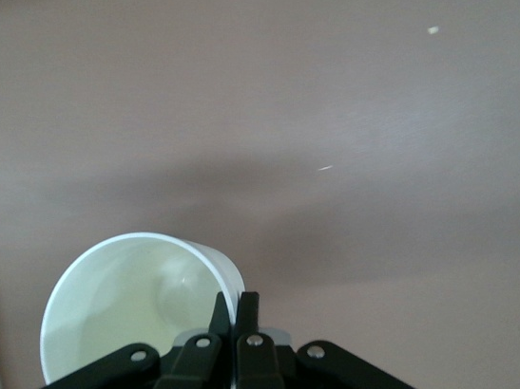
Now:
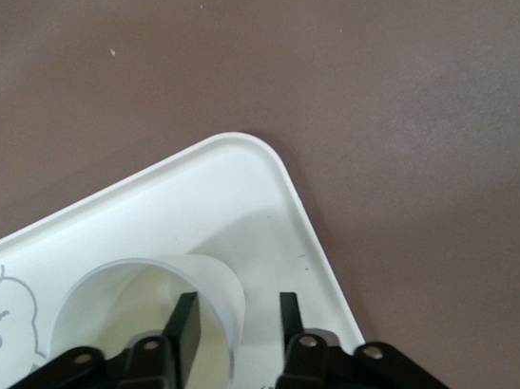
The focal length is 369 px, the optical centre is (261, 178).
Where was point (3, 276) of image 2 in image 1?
out of view
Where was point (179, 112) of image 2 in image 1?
out of view
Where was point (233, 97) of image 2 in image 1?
out of view
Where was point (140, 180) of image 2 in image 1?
out of view
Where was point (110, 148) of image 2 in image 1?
out of view
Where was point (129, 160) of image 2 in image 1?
out of view
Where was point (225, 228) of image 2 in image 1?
out of view
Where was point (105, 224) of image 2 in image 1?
out of view
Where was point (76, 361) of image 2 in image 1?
on the gripper
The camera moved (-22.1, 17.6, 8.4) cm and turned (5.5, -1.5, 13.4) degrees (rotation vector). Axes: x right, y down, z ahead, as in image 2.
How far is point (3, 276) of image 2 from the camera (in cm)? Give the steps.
In image 1: out of view, so can't triangulate
Depth ≈ 24.4 cm
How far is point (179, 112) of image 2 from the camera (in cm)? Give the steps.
In image 1: out of view, so can't triangulate
Depth ≈ 23.3 cm
